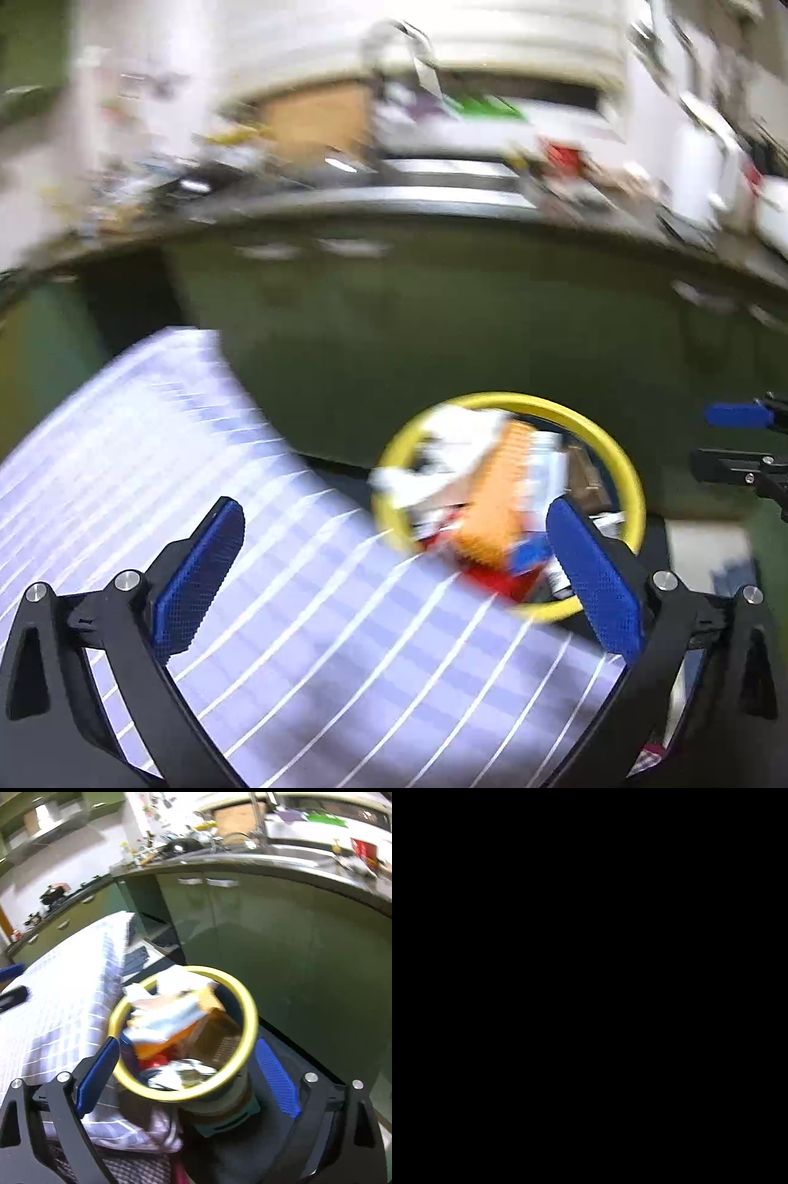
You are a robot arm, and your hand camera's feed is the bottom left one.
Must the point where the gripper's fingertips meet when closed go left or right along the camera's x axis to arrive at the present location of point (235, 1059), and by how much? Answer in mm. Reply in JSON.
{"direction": "right", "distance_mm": 52}

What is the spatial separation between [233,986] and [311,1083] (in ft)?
0.730

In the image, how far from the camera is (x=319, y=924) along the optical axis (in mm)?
347

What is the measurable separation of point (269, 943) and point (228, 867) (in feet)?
0.863

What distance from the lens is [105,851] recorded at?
1517mm

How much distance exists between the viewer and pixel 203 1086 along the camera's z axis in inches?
7.34

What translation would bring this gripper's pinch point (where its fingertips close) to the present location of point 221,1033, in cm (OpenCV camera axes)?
(4.0, 2.4, 11.6)

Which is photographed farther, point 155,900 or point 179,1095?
point 155,900

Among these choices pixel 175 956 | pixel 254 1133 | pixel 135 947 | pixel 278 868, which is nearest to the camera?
pixel 278 868

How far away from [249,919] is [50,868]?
85.70 inches

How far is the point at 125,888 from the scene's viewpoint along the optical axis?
1.317m

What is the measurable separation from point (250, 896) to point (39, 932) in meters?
1.726

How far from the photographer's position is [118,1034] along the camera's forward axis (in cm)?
27.7

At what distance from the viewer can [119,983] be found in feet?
1.204

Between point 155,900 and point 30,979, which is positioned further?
point 155,900

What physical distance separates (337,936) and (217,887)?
1.357 feet

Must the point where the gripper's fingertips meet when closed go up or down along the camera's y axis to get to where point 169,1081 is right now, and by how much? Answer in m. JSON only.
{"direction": "down", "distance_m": 0.084}

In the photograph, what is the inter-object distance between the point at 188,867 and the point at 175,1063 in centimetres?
66.7

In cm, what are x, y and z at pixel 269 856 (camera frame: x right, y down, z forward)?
(21.6, -37.9, 40.2)

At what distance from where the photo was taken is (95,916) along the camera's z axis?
145.0 cm

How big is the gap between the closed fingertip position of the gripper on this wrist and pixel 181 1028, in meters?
0.123

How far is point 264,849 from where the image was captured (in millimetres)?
614

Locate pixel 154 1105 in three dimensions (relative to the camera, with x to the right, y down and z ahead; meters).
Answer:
(-0.082, 0.239, 0.315)

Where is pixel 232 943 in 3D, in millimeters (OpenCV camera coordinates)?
(145, -173, 705)

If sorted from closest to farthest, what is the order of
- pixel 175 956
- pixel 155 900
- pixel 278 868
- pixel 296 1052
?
pixel 278 868 → pixel 296 1052 → pixel 155 900 → pixel 175 956

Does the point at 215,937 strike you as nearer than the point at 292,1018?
No

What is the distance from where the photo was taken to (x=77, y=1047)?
0.208 m
